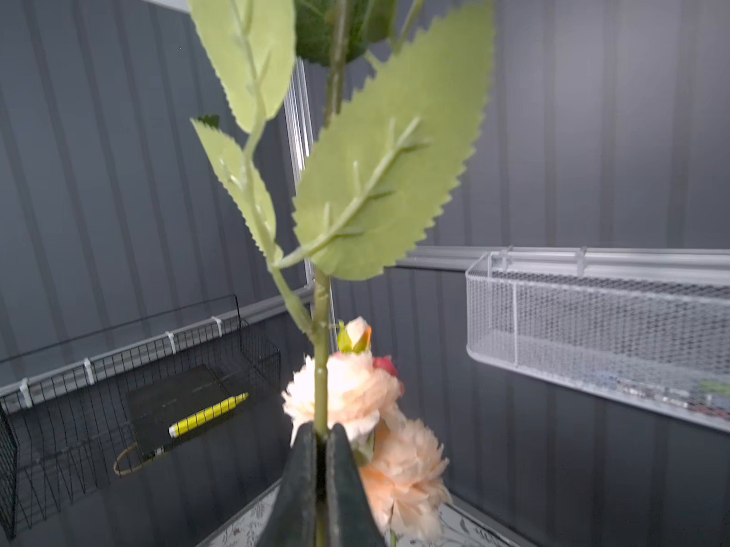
Find out if the surface at (545, 139) is farther than 80 centimetres from the camera
No

Is the surface at (216, 250) nearer than 100 centimetres to the camera or not?
Yes

I want to know how far the surface at (102, 132) is from the camera. Round it. Spell it out.
Forty-four centimetres

Now find how far the surface at (553, 440) is from the surface at (181, 69). Round it. Spell it out.
Eighty-seven centimetres

